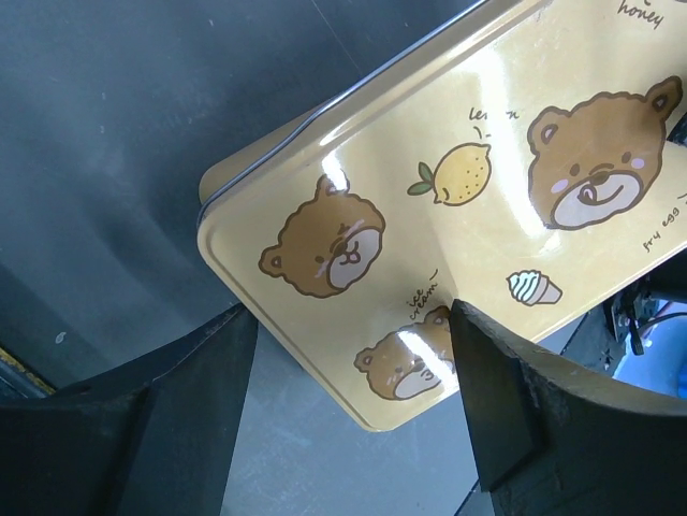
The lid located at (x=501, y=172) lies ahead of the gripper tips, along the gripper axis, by 22 millimetres.
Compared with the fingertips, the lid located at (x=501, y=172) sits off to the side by 46 millimetres to the right.
